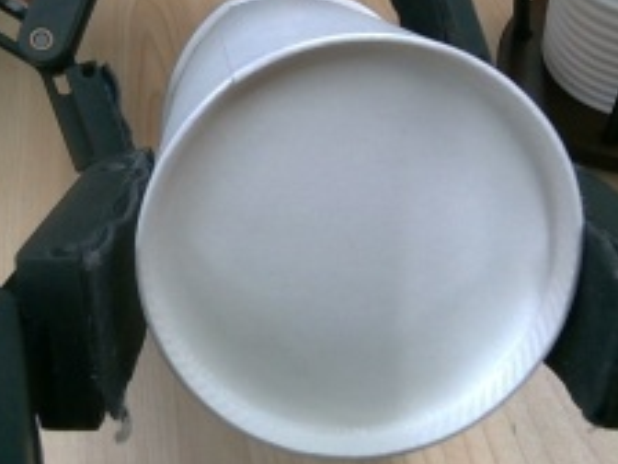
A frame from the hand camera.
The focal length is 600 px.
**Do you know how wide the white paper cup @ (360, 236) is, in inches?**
2.2 inches

